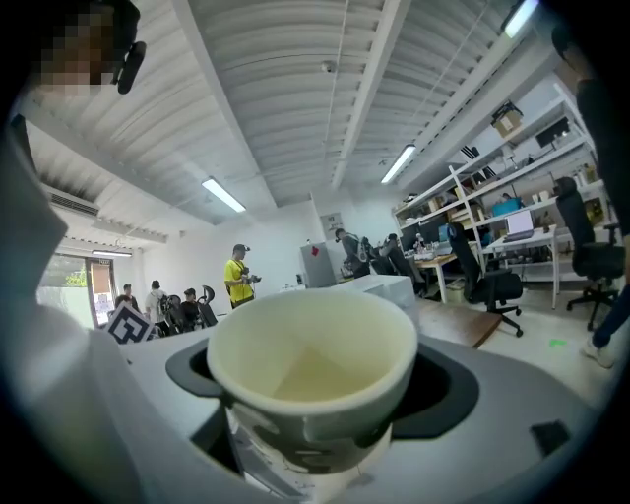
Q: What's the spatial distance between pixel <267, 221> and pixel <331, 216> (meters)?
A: 1.55 metres
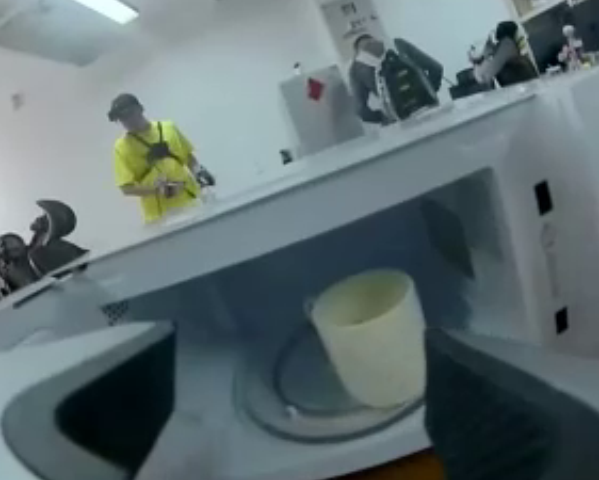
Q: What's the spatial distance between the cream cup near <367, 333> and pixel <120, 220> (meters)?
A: 3.70 metres
